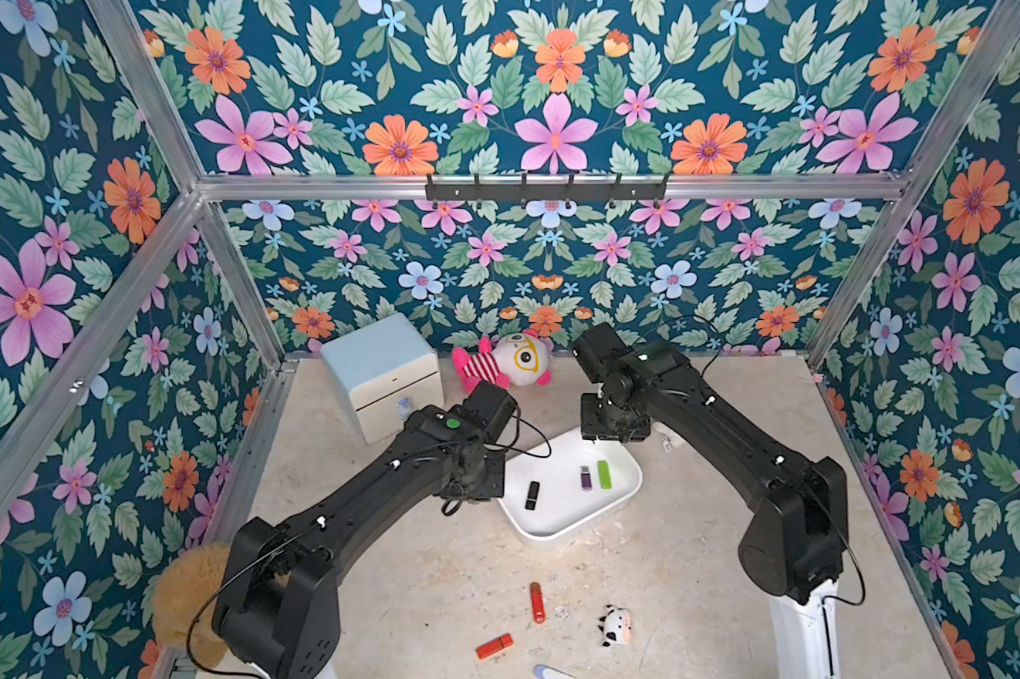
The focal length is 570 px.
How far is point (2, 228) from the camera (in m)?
0.626
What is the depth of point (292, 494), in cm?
101.6
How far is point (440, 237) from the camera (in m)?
1.051
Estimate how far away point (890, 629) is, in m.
0.865
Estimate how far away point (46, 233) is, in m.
0.682
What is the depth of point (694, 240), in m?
1.056
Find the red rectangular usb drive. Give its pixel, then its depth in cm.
(503, 642), 84.9 cm
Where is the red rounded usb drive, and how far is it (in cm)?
(535, 589), 90.1 cm
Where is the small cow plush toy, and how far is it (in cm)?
(616, 626), 84.3 cm
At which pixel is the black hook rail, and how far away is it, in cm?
(436, 192), 94.1 cm
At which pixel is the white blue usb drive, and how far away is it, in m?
(545, 673), 0.819 m
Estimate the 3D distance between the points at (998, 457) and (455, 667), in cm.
84.3
